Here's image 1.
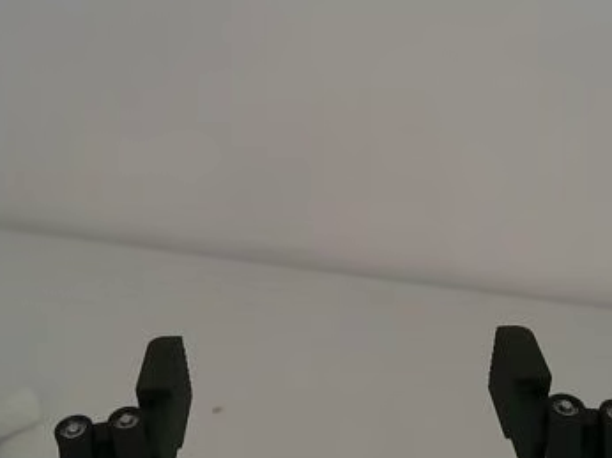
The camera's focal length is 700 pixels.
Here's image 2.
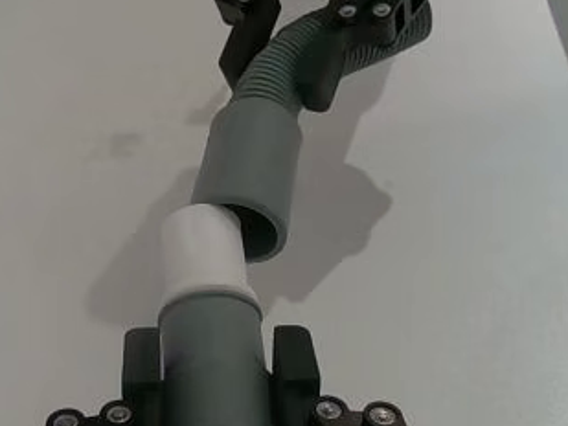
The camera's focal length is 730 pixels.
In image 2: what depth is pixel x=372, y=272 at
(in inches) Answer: Close to 11.3 inches.
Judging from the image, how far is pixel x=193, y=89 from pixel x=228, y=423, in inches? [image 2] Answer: Somewhere around 10.8 inches.
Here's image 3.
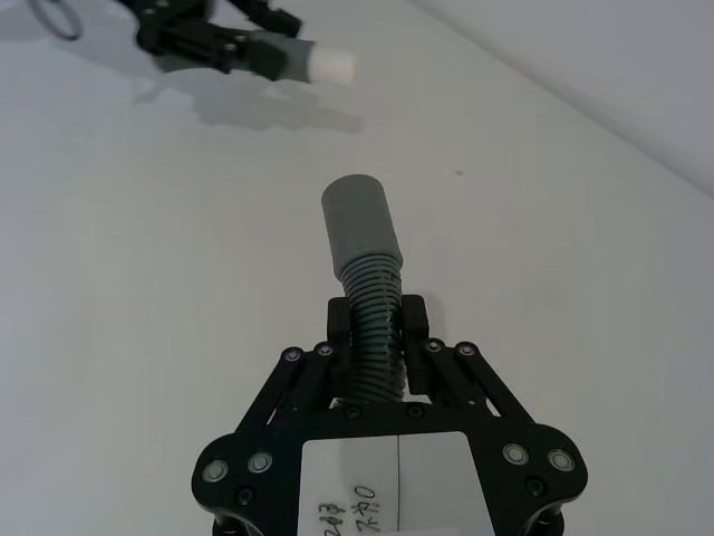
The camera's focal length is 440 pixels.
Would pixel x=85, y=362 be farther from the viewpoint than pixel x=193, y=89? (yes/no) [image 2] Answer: No
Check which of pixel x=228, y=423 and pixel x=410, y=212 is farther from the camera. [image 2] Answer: That would be pixel x=410, y=212.
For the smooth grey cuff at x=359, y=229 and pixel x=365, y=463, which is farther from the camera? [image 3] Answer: The smooth grey cuff at x=359, y=229 lies farther out.
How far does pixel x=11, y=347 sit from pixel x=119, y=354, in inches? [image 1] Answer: Around 2.5 inches.
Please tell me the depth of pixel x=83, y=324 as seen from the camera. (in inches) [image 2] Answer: I'd estimate 10.7 inches.
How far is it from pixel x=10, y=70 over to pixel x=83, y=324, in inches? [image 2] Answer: My estimate is 8.5 inches.
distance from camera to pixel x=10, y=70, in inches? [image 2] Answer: About 16.6 inches from the camera.
